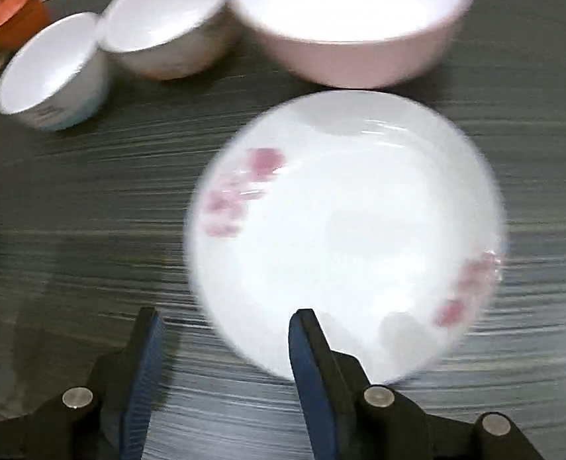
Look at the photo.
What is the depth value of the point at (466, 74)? 25.6 cm
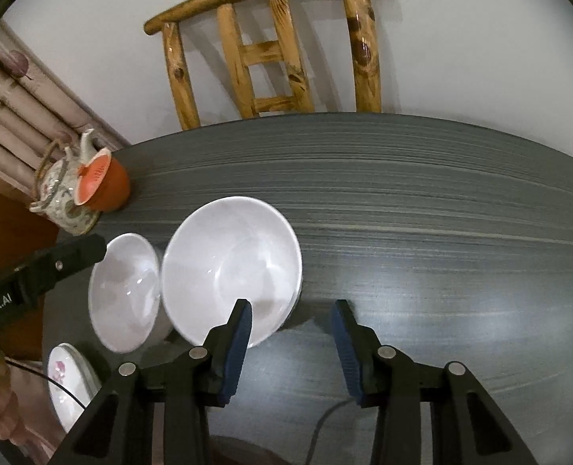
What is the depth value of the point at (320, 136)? 26.0 cm
